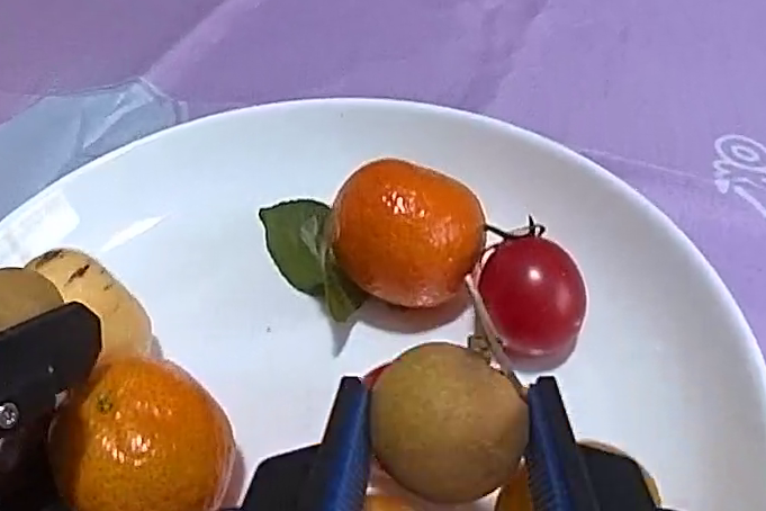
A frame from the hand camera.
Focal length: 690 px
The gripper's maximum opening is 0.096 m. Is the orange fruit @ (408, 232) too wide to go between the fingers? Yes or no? no
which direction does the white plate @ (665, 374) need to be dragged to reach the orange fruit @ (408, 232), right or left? left
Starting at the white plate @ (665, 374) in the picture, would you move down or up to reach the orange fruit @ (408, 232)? up
